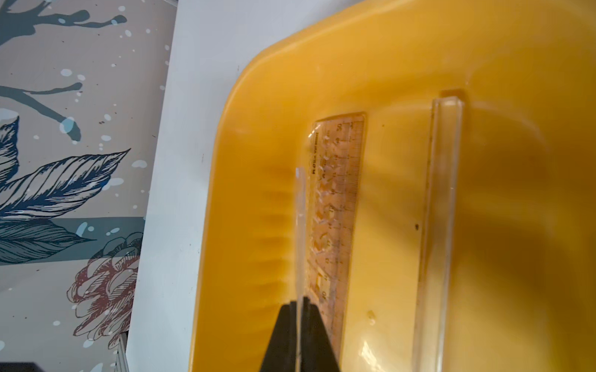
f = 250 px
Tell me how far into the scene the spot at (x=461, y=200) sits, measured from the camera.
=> The depth is 10.8 cm.
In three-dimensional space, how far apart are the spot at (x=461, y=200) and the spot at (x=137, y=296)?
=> Roughly 59.2 cm.
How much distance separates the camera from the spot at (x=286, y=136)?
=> Close to 15.8 cm.
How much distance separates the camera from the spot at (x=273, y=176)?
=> 16.0 cm from the camera.
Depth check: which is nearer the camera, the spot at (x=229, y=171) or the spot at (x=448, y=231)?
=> The spot at (x=448, y=231).
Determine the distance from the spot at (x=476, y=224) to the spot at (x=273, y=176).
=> Straight line: 10.7 cm.
